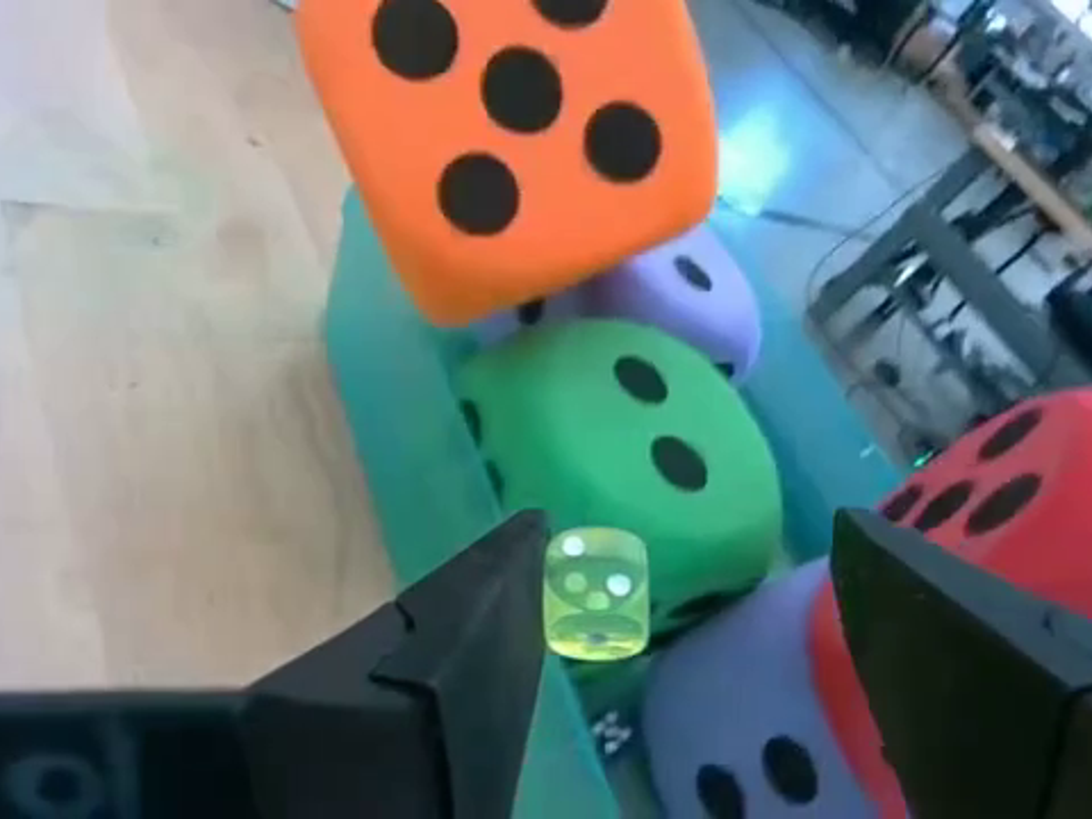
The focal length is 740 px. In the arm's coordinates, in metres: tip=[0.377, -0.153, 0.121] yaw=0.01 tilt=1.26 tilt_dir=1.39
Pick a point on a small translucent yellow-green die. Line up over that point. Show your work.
Small translucent yellow-green die: at (597, 597)
Spot straight below the gripper: (408, 811)
Gap right in the picture ~ -0.010 m (as if seen from straight overhead; perspective puts the point's pixel right of the landing spot)
Gap up in the picture ~ -0.009 m (as if seen from straight overhead; perspective puts the point's pixel above the landing spot)
Picture right, in the arm's axes = (cos(yaw), sin(yaw)) = (cos(0.01), sin(0.01)) = (1.000, 0.010)
Picture up, in the arm's axes = (-sin(yaw), cos(yaw)) = (-0.010, 1.000)
Move = gap right * picture right + gap up * picture up = -0.010 * (1.000, 0.010) + (-0.009) * (-0.010, 1.000) = (-0.010, -0.009) m
Goal = tip + move = (0.377, -0.153) + (-0.010, -0.009) = (0.367, -0.162) m
Length of the move = sqrt((-0.010)**2 + (-0.009)**2) = 0.013 m
Already lined up (within 0.02 m)? 0.013 < 0.02, so yes
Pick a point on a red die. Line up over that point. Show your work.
Red die: at (1070, 572)
Spot straight below the gripper: (408, 811)
Gap right in the picture ~ 0.063 m
Gap up in the picture ~ 0.004 m
Picture right, in the arm's axes = (cos(yaw), sin(yaw)) = (cos(0.01), sin(0.01)) = (1.000, 0.010)
Picture up, in the arm's axes = (-sin(yaw), cos(yaw)) = (-0.010, 1.000)
Move = gap right * picture right + gap up * picture up = 0.063 * (1.000, 0.010) + 0.004 * (-0.010, 1.000) = (0.063, 0.005) m
Goal = tip + move = (0.377, -0.153) + (0.063, 0.005) = (0.440, -0.148) m
Length of the move = sqrt(0.063**2 + 0.005**2) = 0.063 m
Already lined up (within 0.02 m)? 0.063 >= 0.02, so no
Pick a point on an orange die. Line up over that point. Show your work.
Orange die: at (526, 123)
Spot straight below the gripper: (408, 811)
Gap right in the picture ~ -0.040 m (as if seen from straight overhead; perspective puts the point's pixel right of the landing spot)
Gap up in the picture ~ 0.079 m
Picture right, in the arm's axes = (cos(yaw), sin(yaw)) = (cos(0.01), sin(0.01)) = (1.000, 0.010)
Picture up, in the arm's axes = (-sin(yaw), cos(yaw)) = (-0.010, 1.000)
Move = gap right * picture right + gap up * picture up = -0.040 * (1.000, 0.010) + 0.079 * (-0.010, 1.000) = (-0.041, 0.079) m
Goal = tip + move = (0.377, -0.153) + (-0.041, 0.079) = (0.336, -0.074) m
Length of the move = sqrt((-0.041)**2 + 0.079**2) = 0.089 m
Already lined up (within 0.02 m)? 0.089 >= 0.02, so no
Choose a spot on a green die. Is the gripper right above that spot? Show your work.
Green die: at (638, 465)
Spot straight below the gripper: (408, 811)
Gap right in the picture ~ 0.016 m
Gap up in the picture ~ 0.055 m
Picture right, in the arm's axes = (cos(yaw), sin(yaw)) = (cos(0.01), sin(0.01)) = (1.000, 0.010)
Picture up, in the arm's axes = (-sin(yaw), cos(yaw)) = (-0.010, 1.000)
Move = gap right * picture right + gap up * picture up = 0.016 * (1.000, 0.010) + 0.055 * (-0.010, 1.000) = (0.015, 0.055) m
Goal = tip + move = (0.377, -0.153) + (0.015, 0.055) = (0.392, -0.098) m
Length of the move = sqrt(0.015**2 + 0.055**2) = 0.057 m
Lined up (within 0.02 m)? 0.057 >= 0.02, so no
